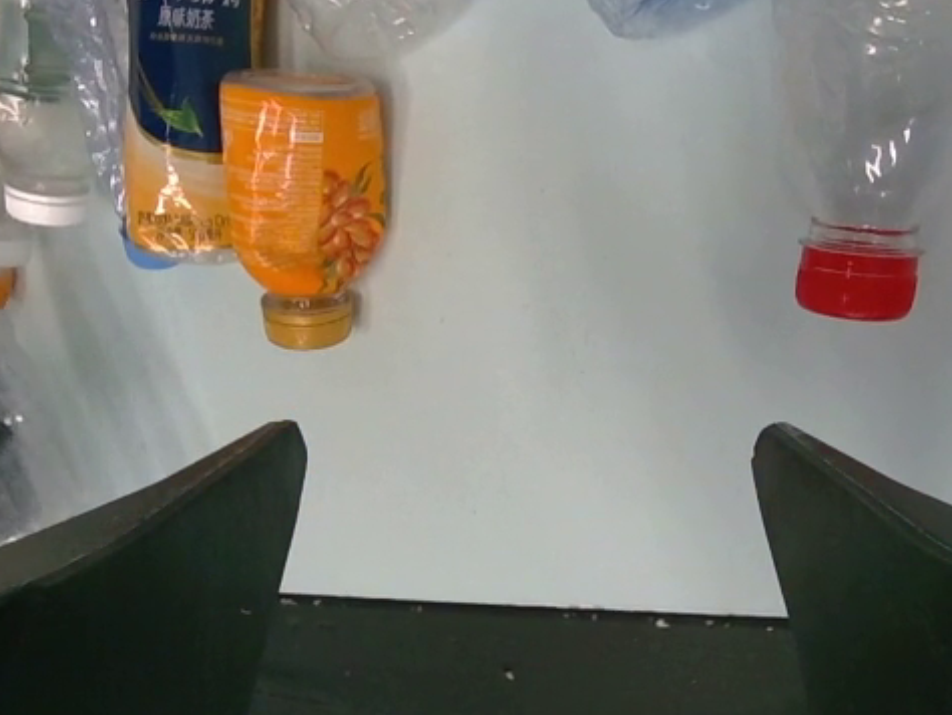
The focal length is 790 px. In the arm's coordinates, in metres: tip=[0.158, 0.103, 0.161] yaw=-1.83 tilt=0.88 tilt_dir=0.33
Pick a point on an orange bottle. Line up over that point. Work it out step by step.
Orange bottle: at (304, 131)
Where the gripper would land: (774, 327)
Offset right in the picture: about -0.169 m
Offset up in the picture: about 0.070 m
Picture right, in the arm's axes = (cos(yaw), sin(yaw)) = (cos(-1.83), sin(-1.83)) = (-0.256, -0.967)
Picture up, in the arm's axes = (-sin(yaw), cos(yaw)) = (0.967, -0.256)
Move = offset right * picture right + offset up * picture up = -0.169 * (-0.256, -0.967) + 0.070 * (0.967, -0.256) = (0.111, 0.146) m
New position = tip + move = (0.158, 0.103) + (0.111, 0.146) = (0.269, 0.249) m
Length of the move = sqrt(0.111^2 + 0.146^2) = 0.183 m
Lined up to begin with (within 0.02 m)? 0.183 >= 0.02, so no
